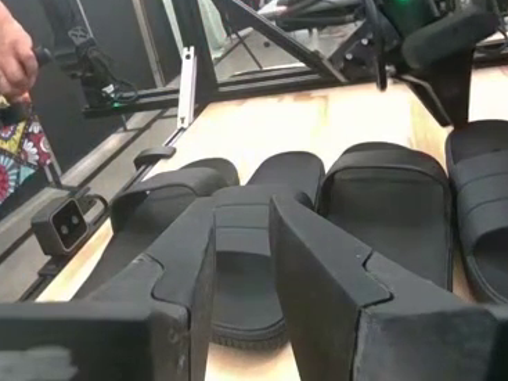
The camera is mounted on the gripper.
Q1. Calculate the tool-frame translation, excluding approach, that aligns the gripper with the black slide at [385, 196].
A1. Move the gripper 136 mm to the right and 116 mm down.

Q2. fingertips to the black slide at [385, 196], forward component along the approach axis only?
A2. That'd be 222 mm.

